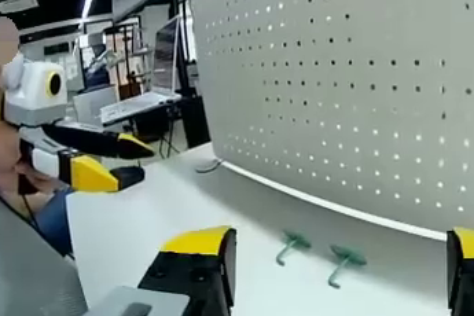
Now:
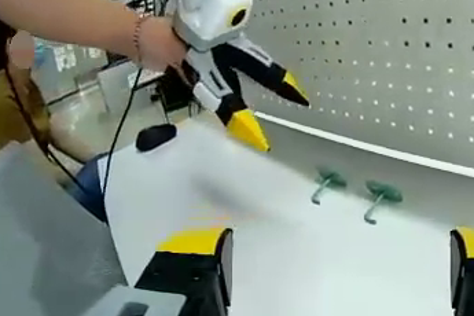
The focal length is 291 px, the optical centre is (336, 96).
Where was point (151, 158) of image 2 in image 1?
[118, 200]
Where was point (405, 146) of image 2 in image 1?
[371, 208]
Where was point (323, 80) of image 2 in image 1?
[291, 138]
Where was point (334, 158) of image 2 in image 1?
[299, 218]
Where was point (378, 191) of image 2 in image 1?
[343, 255]
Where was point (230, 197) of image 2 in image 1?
hidden
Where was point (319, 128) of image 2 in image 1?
[285, 184]
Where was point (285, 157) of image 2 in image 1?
[251, 212]
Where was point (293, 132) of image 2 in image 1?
[259, 186]
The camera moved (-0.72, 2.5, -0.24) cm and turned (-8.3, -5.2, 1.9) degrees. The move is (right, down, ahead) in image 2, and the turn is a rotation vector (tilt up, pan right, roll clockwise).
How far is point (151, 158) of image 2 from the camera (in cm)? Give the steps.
Match in image 1: (118, 200)
Lens distortion: too large to triangulate
Depth: about 45.9 cm
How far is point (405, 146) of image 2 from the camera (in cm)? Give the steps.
Match in image 1: (371, 208)
Lens distortion: too large to triangulate
Depth: about 36.3 cm
